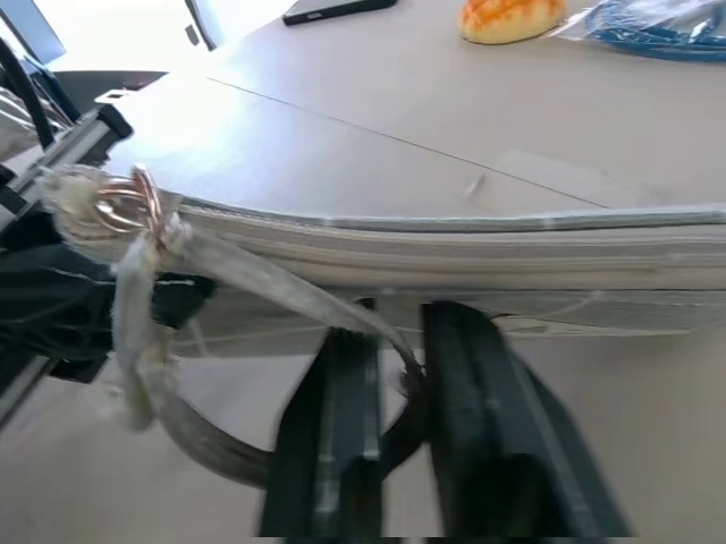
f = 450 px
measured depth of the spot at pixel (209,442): 7.3 centimeters.
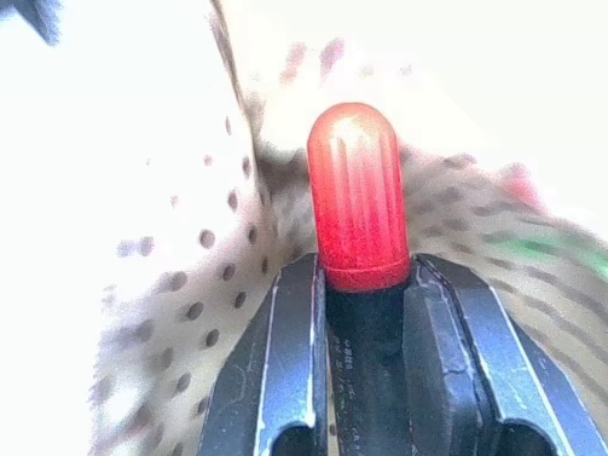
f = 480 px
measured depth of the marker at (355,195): 8.5 centimeters.
